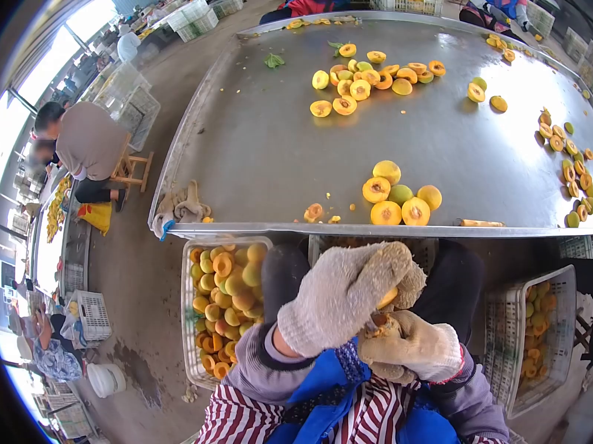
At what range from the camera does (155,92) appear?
1829mm

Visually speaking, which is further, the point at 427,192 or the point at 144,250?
the point at 144,250

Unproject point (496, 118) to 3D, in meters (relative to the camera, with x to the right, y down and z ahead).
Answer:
(0.616, -0.336, 0.448)

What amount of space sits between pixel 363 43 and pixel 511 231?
84.1 centimetres

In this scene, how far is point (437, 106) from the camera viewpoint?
1.680 feet

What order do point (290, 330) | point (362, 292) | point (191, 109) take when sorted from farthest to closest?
point (191, 109) → point (290, 330) → point (362, 292)

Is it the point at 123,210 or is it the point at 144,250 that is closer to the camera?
the point at 144,250

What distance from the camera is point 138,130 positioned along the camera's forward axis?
1590mm

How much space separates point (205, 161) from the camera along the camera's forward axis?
674 mm

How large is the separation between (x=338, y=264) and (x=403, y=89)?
63.4 cm

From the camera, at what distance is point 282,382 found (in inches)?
8.10

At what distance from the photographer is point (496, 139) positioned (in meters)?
0.44

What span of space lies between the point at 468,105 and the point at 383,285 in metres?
0.71

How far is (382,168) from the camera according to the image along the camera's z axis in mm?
477

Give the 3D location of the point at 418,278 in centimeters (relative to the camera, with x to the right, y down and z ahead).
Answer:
(10.1, 4.8, 16.7)

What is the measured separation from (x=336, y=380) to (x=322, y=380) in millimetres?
24

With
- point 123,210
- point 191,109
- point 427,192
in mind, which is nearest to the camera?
point 427,192

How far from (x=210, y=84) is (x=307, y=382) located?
107.9 centimetres

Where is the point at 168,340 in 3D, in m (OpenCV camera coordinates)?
(-0.730, 0.641, 0.988)

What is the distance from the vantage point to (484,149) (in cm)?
44.4

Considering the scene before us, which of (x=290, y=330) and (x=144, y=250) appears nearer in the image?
(x=290, y=330)

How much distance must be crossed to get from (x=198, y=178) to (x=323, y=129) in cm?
40.6

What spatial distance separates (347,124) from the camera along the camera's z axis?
577 mm
